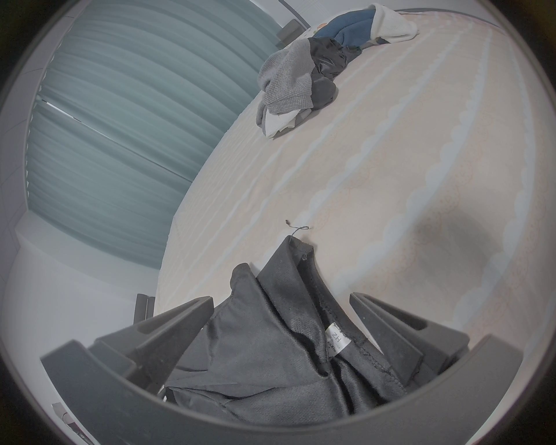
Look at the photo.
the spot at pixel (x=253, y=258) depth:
7.8 inches
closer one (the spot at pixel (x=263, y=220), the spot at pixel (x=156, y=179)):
The spot at pixel (x=263, y=220)
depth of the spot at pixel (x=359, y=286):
4.0 inches
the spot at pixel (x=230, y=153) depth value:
21.2 inches
